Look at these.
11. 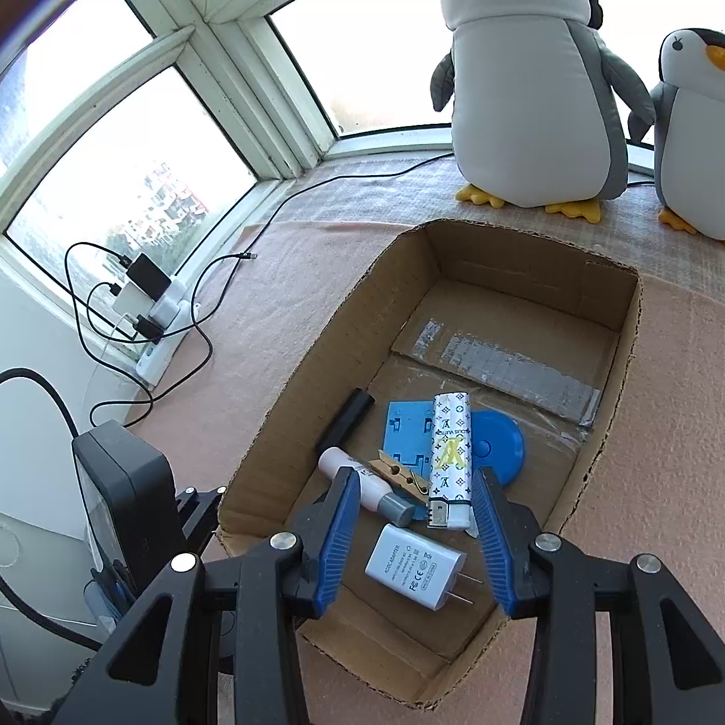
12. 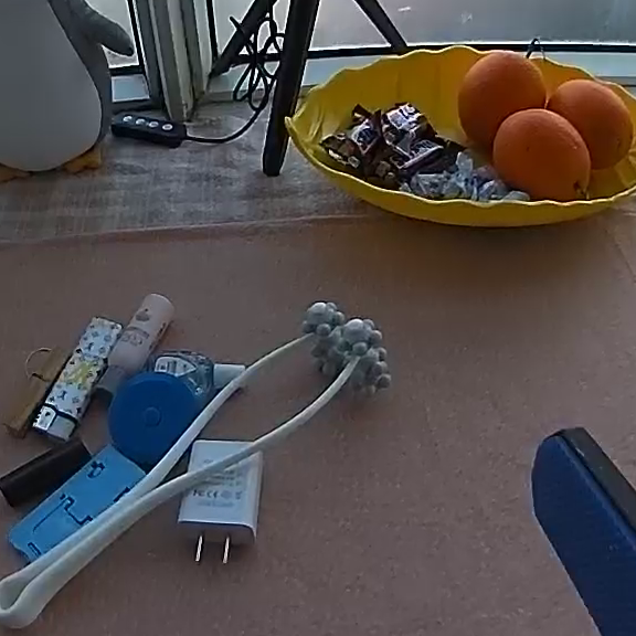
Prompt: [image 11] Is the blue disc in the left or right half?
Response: right

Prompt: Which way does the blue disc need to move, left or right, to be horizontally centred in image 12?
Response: right

